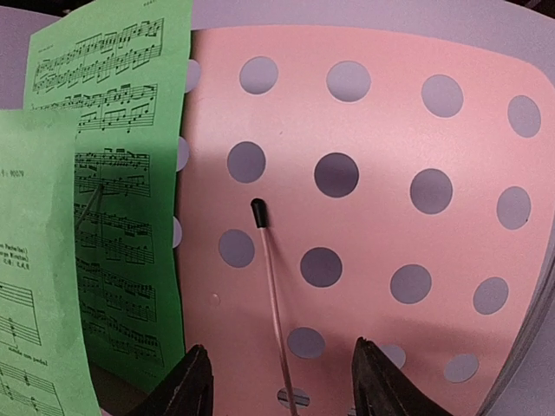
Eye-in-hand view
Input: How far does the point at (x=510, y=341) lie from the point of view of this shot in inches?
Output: About 4 inches.
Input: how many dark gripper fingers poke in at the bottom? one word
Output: two
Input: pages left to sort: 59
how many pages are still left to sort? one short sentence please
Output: there are 59 pages left to sort.
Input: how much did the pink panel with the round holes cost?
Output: can't tell from a photo
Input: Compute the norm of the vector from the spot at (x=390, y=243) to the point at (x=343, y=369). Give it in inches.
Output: About 3 inches.
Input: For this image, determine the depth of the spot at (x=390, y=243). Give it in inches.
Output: About 5 inches.
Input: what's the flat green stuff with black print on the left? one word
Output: paper
